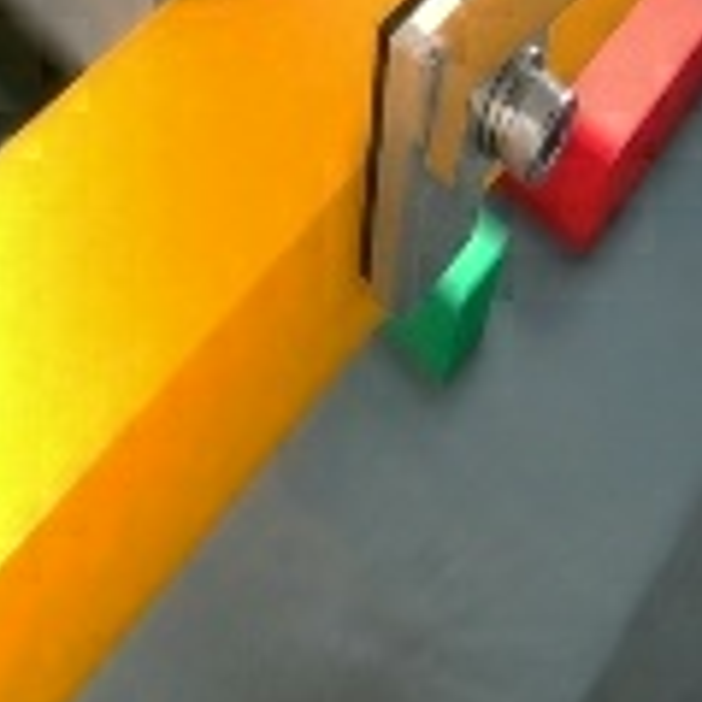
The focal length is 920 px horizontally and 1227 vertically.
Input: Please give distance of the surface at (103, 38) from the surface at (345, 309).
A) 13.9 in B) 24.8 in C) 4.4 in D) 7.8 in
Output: A
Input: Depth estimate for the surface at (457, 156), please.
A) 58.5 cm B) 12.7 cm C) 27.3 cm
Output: B
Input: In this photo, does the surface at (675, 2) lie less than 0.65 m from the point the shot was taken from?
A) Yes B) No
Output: A
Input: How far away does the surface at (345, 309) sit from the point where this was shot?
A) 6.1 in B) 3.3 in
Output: A
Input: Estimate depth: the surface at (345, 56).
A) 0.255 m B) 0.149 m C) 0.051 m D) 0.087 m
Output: B
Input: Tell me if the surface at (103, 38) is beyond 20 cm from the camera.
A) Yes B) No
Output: A
